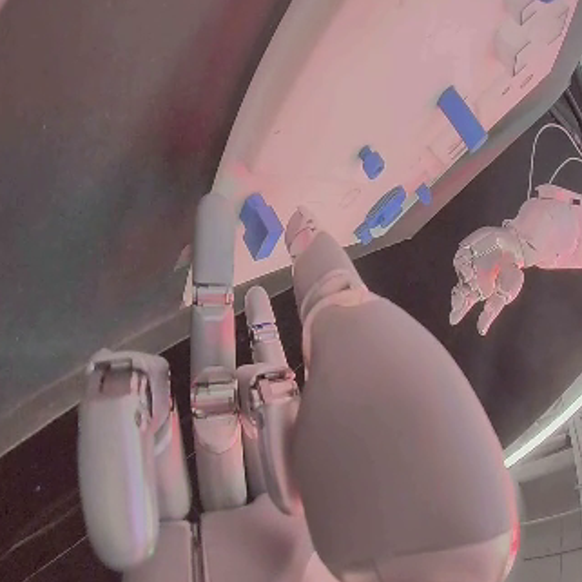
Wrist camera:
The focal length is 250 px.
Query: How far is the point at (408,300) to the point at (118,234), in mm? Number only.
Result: 1095
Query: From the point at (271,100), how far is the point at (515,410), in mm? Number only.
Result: 1482
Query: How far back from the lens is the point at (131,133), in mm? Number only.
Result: 70
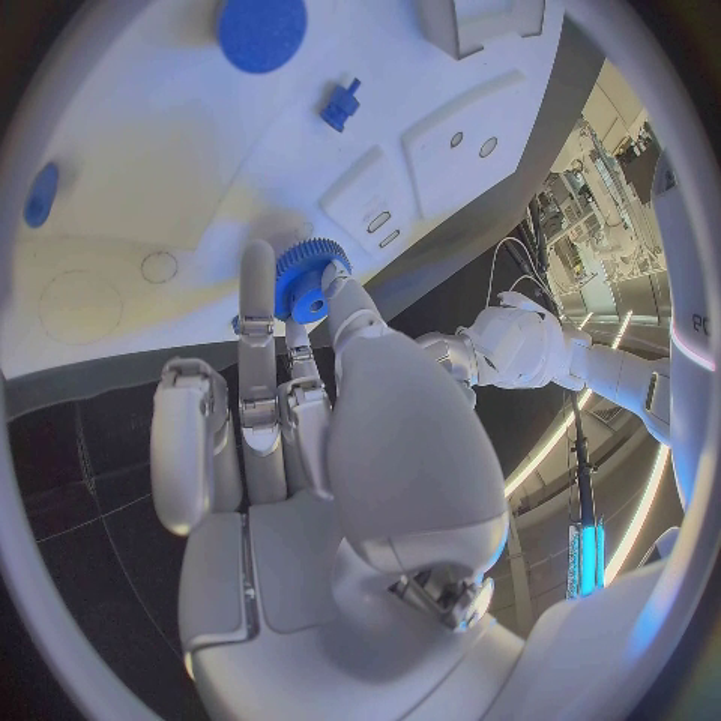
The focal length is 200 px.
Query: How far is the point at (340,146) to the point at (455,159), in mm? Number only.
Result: 110
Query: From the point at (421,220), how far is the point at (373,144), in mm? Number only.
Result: 124
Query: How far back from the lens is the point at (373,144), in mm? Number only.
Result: 101
